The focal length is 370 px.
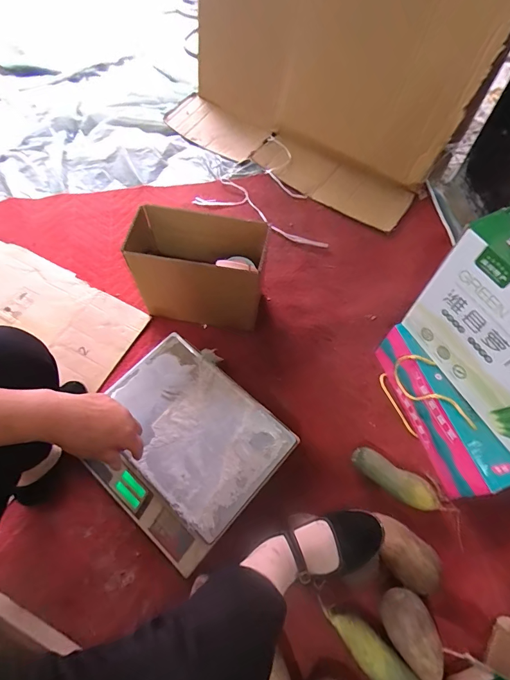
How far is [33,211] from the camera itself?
3.589 feet

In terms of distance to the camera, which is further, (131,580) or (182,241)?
(182,241)

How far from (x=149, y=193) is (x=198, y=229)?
43.3 cm

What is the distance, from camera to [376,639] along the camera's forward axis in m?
0.597

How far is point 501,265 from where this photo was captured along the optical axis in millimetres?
515

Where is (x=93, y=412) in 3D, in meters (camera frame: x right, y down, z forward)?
(-0.177, 0.080, 0.406)

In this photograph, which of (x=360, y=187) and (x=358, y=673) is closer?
(x=358, y=673)

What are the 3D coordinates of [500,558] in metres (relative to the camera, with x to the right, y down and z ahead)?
(0.451, 0.400, 0.680)

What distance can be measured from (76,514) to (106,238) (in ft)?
2.268

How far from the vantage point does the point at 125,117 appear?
4.131ft

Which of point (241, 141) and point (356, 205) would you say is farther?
point (241, 141)

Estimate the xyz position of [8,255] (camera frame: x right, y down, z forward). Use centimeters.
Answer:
(-67.1, -23.0, 100.9)

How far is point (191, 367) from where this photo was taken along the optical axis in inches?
29.07

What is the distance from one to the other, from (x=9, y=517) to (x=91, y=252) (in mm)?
645

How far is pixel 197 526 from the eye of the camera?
2.025 ft

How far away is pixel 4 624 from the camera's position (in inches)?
24.10

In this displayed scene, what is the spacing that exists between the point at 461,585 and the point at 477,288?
0.515 m

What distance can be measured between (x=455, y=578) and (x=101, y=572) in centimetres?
62.9

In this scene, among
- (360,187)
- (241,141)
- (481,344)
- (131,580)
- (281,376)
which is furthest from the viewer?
(241,141)

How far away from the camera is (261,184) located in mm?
1146

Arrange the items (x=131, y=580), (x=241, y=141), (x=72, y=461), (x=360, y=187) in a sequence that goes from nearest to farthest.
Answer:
(x=131, y=580) < (x=72, y=461) < (x=360, y=187) < (x=241, y=141)

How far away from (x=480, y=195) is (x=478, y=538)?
0.853m

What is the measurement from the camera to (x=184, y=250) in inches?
32.62
